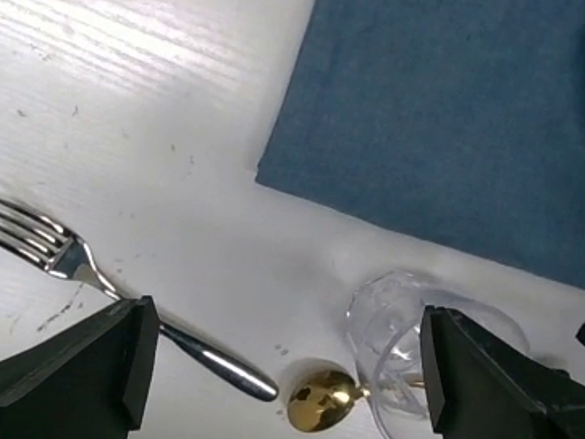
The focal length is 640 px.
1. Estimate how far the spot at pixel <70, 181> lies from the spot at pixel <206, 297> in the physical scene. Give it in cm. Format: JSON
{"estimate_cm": 9.6}
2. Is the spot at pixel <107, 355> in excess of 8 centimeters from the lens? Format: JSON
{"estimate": true}
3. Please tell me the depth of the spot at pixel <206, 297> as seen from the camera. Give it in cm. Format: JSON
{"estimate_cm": 35.9}
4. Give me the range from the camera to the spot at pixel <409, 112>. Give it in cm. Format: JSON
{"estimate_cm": 35.5}
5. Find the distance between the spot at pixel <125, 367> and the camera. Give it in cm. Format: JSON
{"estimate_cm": 13.7}
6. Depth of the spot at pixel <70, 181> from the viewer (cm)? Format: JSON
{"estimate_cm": 33.4}
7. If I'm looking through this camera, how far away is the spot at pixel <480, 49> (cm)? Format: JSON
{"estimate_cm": 35.4}
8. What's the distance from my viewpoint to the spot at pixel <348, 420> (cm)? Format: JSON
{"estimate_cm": 39.0}
